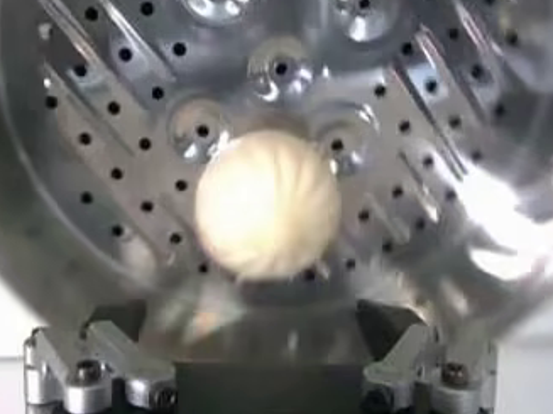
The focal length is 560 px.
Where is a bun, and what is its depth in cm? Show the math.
Pixel: (266, 200)
Endpoints: (267, 130), (267, 279)
Size in pixels = 279 − 130 = 149 px
Actual size ≈ 7.6 cm
Distance from the camera = focal length × actual size ÷ size in pixels = 560 × 7.6 ÷ 149 = 28.6 cm
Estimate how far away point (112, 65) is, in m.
0.287
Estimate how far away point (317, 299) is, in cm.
30.2
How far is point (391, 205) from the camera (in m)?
0.301
